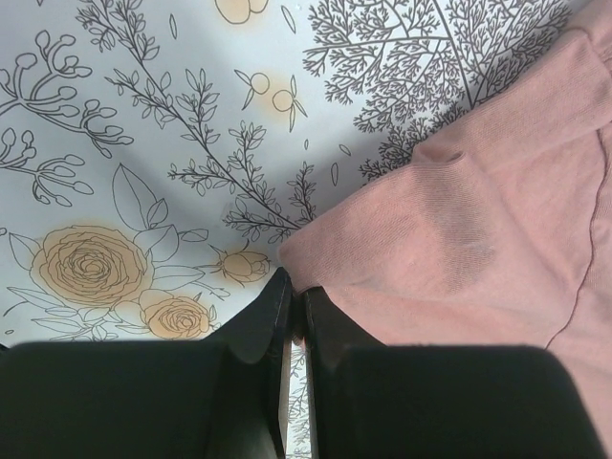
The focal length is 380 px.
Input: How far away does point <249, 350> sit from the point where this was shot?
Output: 73 millimetres.
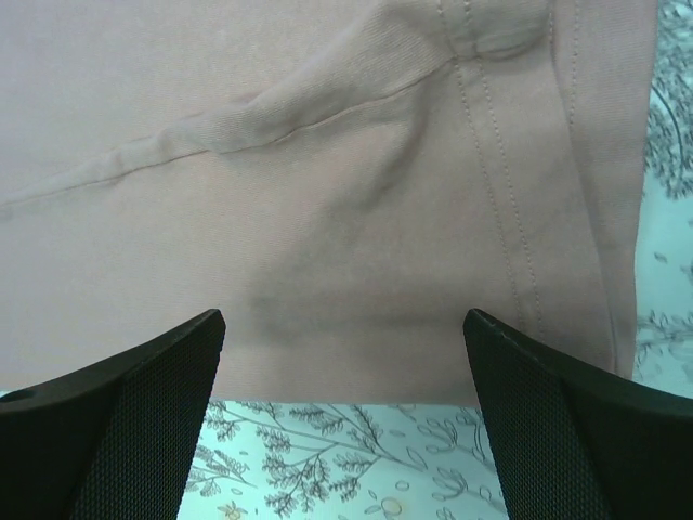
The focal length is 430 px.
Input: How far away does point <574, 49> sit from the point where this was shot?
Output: 121 millimetres.
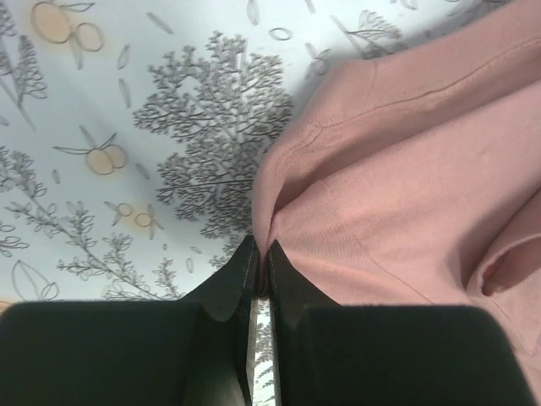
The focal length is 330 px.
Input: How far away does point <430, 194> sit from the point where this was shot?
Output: 171 millimetres.
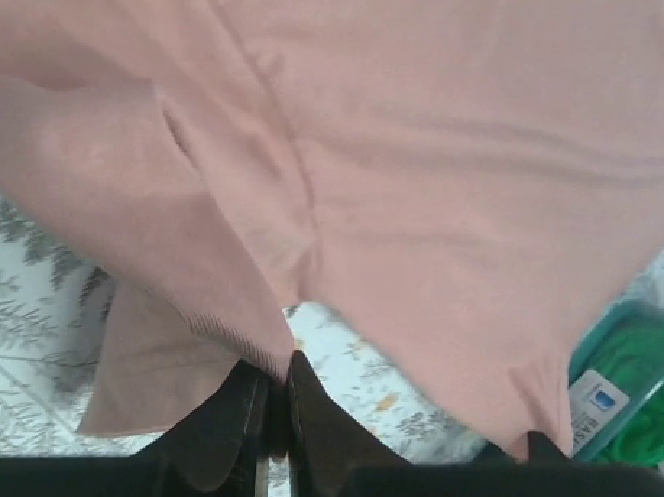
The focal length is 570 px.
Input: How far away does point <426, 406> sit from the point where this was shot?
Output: 457 millimetres.
